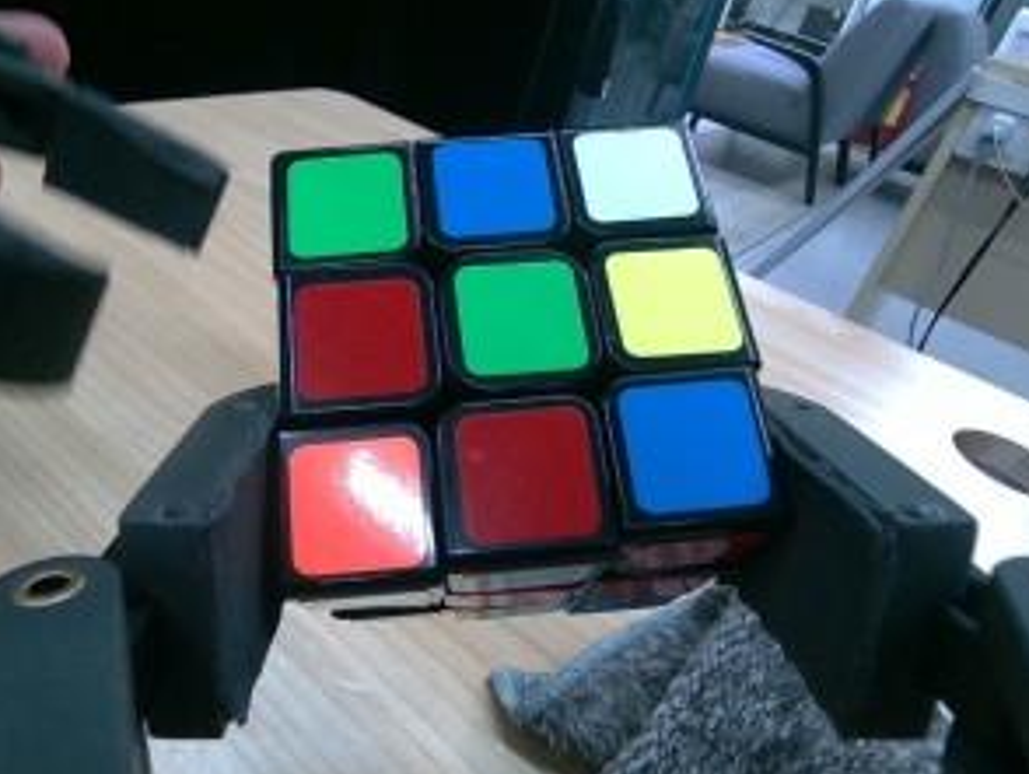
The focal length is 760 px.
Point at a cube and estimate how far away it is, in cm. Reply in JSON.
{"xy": [519, 348], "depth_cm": 8.0}
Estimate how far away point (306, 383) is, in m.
0.08
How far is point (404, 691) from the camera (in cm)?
19.6
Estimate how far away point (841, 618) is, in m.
0.07
